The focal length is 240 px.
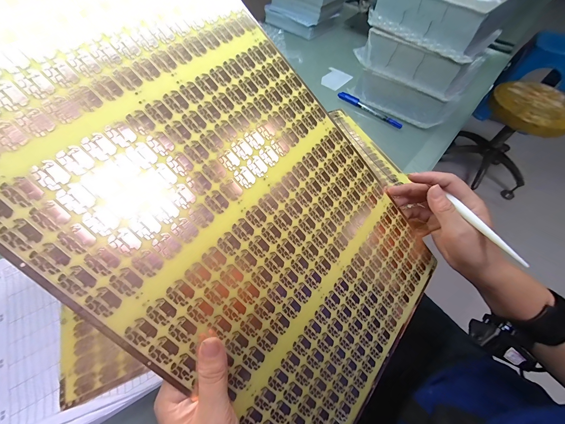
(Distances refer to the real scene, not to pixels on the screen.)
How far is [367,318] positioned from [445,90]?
35.6cm

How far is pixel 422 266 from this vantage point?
30.8cm

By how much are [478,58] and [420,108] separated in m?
0.131

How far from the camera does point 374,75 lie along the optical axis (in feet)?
1.377

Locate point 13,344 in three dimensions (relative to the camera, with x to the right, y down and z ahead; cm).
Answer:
(-26.9, 13.2, 23.9)

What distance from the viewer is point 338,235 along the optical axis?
9.97 inches

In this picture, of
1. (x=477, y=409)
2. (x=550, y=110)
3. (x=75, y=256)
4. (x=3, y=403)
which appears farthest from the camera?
(x=550, y=110)

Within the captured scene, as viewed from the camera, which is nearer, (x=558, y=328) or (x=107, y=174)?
(x=107, y=174)

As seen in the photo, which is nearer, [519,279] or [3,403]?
[3,403]

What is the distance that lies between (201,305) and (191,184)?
9.6cm

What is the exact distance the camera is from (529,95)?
962mm

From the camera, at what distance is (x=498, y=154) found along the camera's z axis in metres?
1.154

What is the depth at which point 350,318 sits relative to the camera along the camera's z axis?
0.817 ft

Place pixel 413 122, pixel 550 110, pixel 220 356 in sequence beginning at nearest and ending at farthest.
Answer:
pixel 220 356
pixel 413 122
pixel 550 110

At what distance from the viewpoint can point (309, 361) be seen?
224 millimetres

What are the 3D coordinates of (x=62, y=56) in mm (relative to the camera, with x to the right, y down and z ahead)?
(-218, -154, 236)

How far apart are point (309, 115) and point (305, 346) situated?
0.232m

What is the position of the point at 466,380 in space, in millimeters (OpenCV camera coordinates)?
(256, 235, 333)

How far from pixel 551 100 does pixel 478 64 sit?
0.935m

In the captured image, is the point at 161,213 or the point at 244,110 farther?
the point at 244,110

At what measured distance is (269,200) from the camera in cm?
22.4

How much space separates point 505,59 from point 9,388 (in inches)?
40.99

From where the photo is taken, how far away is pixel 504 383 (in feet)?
1.050
